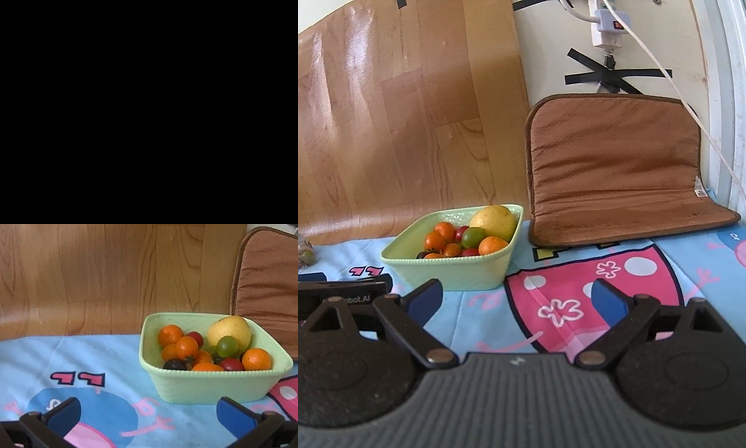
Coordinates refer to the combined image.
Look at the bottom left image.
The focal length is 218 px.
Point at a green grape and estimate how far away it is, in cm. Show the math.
Position in the image: (227, 346)
Opposite edges: (227, 335), (227, 358)
Apparent size = 358 − 335 = 23 px
Actual size ≈ 2.9 cm
Distance = focal length × actual size / apparent size = 218 × 2.9 / 23 = 27.5 cm
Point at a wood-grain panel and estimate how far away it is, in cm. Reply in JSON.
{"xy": [87, 235], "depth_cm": 33.7}
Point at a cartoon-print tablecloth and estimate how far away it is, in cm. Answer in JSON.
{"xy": [102, 358], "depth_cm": 31.3}
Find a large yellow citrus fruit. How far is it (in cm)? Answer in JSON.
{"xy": [228, 330], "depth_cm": 28.1}
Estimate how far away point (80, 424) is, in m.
0.20
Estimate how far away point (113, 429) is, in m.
0.20
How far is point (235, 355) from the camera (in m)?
0.27
